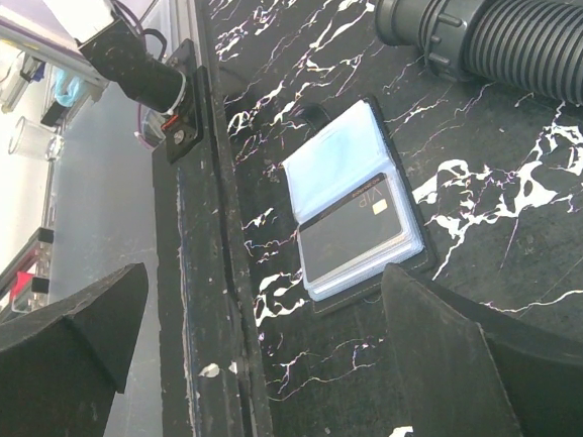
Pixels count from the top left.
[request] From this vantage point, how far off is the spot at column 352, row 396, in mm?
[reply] 305
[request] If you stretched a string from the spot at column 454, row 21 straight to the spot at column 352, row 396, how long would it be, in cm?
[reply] 24.6
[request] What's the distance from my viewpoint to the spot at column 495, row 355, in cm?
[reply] 7.7
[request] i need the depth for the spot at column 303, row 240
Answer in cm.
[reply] 35.5
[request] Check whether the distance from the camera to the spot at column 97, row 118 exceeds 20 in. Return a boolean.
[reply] True
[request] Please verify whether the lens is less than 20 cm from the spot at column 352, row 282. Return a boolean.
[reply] False
